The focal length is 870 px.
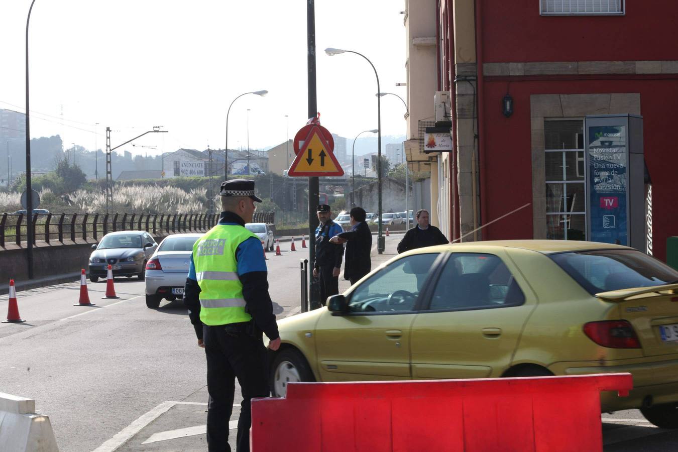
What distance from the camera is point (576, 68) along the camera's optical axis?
47.1ft

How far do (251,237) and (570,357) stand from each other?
2098 mm

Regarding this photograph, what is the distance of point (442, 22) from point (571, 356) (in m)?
16.9

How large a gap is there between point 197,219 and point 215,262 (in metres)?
55.3

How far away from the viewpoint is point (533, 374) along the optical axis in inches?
215

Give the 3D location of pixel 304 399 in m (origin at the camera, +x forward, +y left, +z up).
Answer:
(4.43, 0.18, -0.88)

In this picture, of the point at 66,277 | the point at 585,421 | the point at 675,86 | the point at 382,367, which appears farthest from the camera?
the point at 66,277

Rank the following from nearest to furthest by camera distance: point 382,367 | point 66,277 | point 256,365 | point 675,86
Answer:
point 256,365
point 382,367
point 675,86
point 66,277

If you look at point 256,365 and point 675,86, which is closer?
point 256,365

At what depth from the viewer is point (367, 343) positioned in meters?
6.39

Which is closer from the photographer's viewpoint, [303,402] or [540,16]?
[303,402]

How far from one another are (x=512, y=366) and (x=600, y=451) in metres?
1.40

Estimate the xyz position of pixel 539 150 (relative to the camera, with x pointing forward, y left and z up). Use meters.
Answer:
(14.38, -3.33, 1.25)

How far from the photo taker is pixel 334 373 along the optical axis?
662cm

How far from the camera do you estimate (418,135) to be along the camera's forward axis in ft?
85.6

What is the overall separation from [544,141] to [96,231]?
1019 inches

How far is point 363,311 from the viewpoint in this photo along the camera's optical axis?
6609mm

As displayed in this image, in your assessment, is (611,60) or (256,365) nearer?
(256,365)

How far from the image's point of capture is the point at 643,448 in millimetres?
5770

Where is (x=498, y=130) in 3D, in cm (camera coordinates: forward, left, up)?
(1449, -266, 159)

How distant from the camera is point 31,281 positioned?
2567 cm

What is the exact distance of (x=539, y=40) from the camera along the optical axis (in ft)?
47.5

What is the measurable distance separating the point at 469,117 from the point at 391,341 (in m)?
8.82
